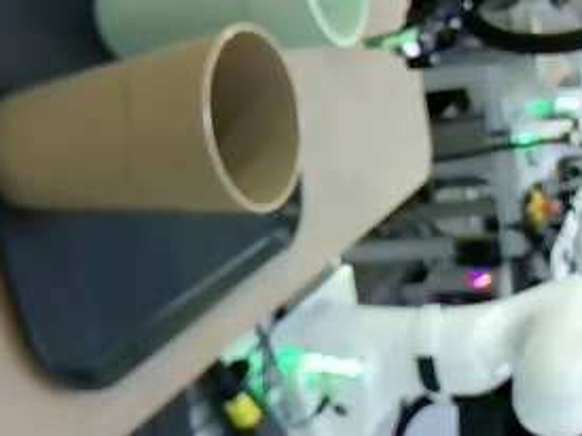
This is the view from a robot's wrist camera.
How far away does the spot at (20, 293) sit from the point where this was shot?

404 mm

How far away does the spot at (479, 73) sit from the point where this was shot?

2229 mm

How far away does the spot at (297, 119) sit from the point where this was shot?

385 mm

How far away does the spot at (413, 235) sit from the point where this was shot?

2751 mm

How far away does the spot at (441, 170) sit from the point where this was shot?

2283 mm

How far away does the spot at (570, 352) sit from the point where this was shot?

806 mm

